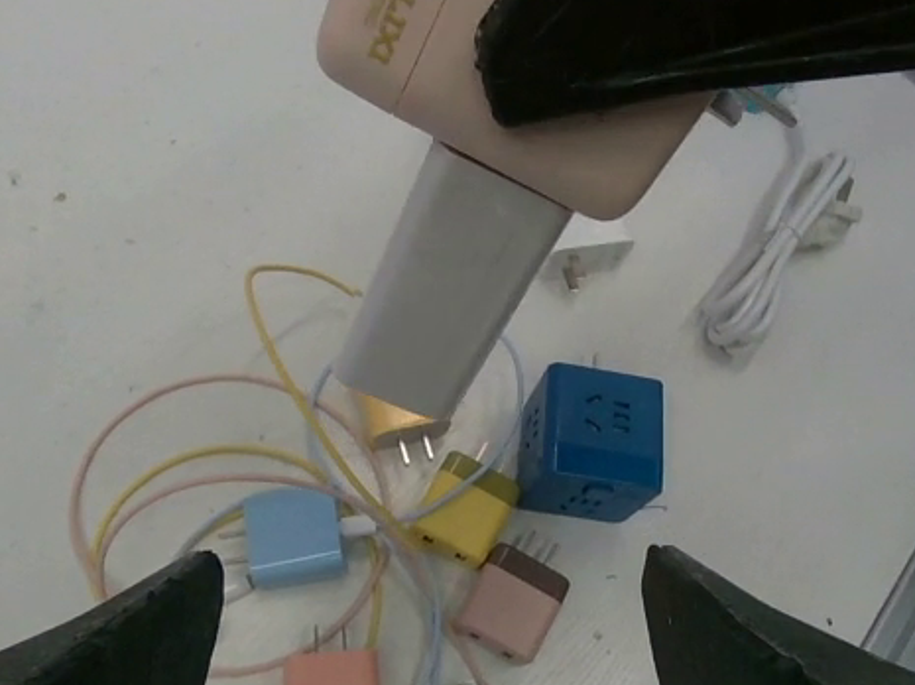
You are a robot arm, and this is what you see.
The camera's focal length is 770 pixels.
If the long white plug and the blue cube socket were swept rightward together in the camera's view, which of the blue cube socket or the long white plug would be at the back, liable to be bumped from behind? The long white plug
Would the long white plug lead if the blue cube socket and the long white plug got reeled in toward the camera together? Yes
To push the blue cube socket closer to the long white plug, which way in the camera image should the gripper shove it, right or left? Left
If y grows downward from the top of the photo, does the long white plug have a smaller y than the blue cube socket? Yes
